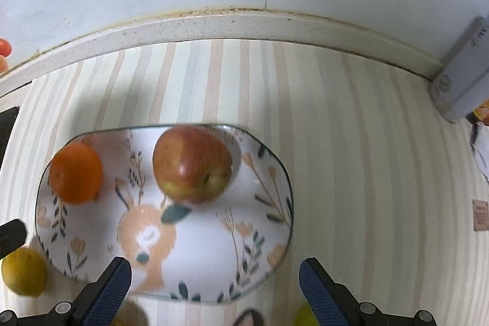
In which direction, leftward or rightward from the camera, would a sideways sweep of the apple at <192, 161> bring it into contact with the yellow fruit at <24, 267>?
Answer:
leftward
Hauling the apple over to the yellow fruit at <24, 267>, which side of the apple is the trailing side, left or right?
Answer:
right
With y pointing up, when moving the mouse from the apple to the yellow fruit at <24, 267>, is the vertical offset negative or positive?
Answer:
negative
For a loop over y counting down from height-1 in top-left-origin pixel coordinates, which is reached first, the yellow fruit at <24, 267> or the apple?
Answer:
the yellow fruit
